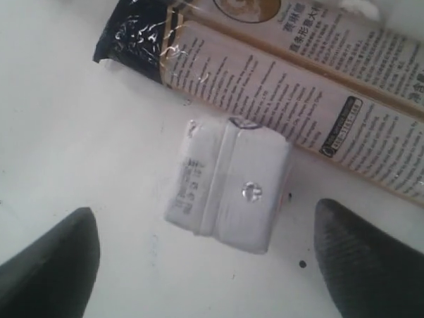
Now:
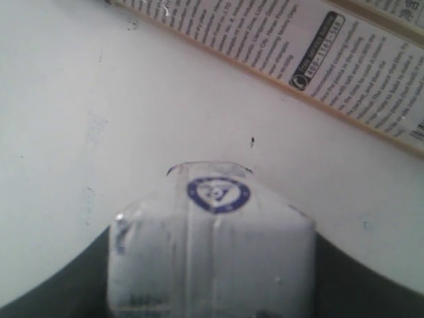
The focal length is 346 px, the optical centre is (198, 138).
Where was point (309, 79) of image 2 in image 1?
[335, 150]
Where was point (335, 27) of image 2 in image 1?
[355, 109]
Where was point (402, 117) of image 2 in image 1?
[417, 183]
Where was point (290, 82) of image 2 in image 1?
[320, 151]
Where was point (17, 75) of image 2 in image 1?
[96, 143]
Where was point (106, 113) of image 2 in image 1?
[166, 173]
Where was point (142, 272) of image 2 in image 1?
moved
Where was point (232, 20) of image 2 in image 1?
[269, 104]
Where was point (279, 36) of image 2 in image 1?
[308, 117]
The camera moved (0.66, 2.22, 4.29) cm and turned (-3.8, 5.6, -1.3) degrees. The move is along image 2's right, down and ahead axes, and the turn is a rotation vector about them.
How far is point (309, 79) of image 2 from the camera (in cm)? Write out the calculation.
Match in image 1: (335, 150)
Lens distortion: small
With the camera's turn undone = (335, 150) rotated by (3.8, -5.6, 1.3) degrees = (297, 130)
Shift in y = 130 - 79 = 51 px
Pixels from centre = 130 - 138 = -8 px
Depth = (focal length × move down - pixels from centre × move ahead) / shift = (346 × 2.22 - (-8) × 4.29) / 51 = (768.12 - (-34.32)) / 51 = 802.44 / 51 = 15.7 cm
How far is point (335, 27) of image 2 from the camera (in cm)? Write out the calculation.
Match in image 1: (355, 109)
Lens distortion: small
With the camera's turn undone = (355, 109) rotated by (3.8, -5.6, 1.3) degrees = (318, 90)
Shift in y = 90 - 27 = 63 px
Pixels from centre = 90 - 138 = -48 px
Depth = (focal length × move down - pixels from centre × move ahead) / shift = (346 × 2.22 - (-48) × 4.29) / 63 = (768.12 - (-205.92)) / 63 = 974.04 / 63 = 15.5 cm
